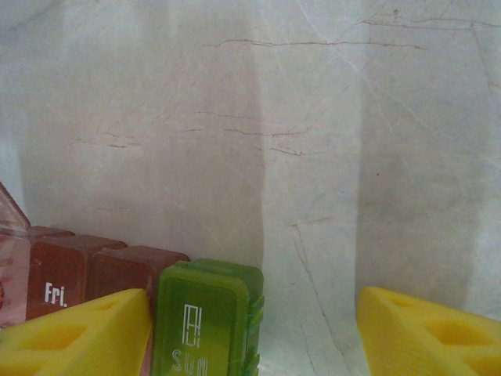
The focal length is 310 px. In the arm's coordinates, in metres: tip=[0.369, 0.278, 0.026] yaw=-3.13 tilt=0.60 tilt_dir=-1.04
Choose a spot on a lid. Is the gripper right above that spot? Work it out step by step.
Lid: at (12, 218)
Where the gripper would land: (251, 305)
Offset right in the picture ≈ -0.092 m
Offset up in the picture ≈ 0.026 m
Picture right, in the arm's axes = (cos(yaw), sin(yaw)) = (cos(-3.13), sin(-3.13)) = (-1.000, -0.012)
Picture up, in the arm's axes = (-sin(yaw), cos(yaw)) = (0.012, -1.000)
Move = offset right × picture right + offset up × picture up = -0.092 × (-1.000, -0.012) + 0.026 × (0.012, -1.000) = (0.092, -0.025) m
New position = tip + move = (0.369, 0.278) + (0.092, -0.025) = (0.461, 0.253) m
Length of the move = √(0.092² + (-0.025)²) = 0.095 m
Lined up (within 0.02 m)? 0.095 ≥ 0.02, so no
